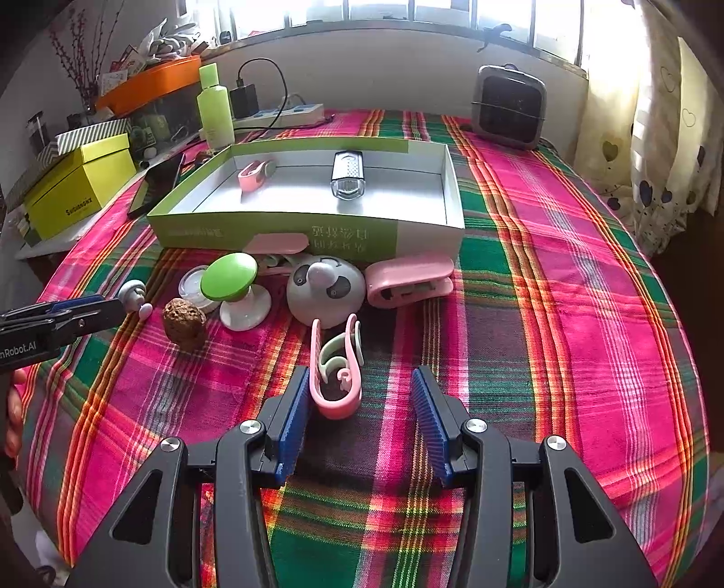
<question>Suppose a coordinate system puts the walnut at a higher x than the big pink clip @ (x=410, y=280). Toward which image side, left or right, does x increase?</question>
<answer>Left</answer>
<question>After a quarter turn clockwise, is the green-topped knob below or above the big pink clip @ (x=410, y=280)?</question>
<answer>Above</answer>
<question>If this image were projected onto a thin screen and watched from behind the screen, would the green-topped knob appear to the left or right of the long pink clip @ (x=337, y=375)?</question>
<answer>Right</answer>
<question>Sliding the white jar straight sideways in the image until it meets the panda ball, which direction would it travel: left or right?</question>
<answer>Right</answer>
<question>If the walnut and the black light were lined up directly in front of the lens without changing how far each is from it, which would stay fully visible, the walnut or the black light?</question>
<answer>The walnut</answer>
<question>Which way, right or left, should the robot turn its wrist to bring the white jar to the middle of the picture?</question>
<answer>Left</answer>
